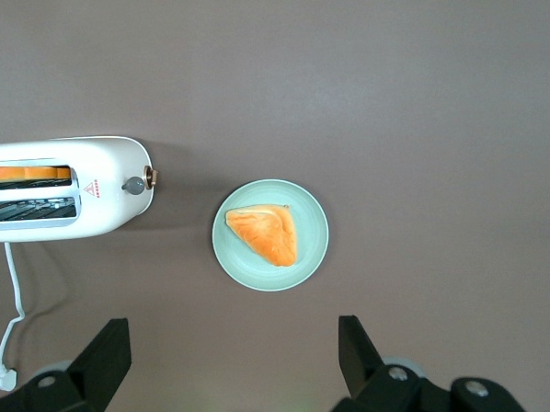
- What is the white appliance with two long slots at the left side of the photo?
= It is a toaster.
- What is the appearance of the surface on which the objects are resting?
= A plain, greyish-brown surface.
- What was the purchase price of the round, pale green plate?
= The price of the plate cannot be determined from the photo.
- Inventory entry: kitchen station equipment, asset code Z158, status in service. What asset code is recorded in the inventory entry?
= Z158
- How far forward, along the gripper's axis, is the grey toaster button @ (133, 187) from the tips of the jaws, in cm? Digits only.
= 31.5
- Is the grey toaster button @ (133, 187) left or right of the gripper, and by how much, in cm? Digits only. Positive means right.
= -15.7
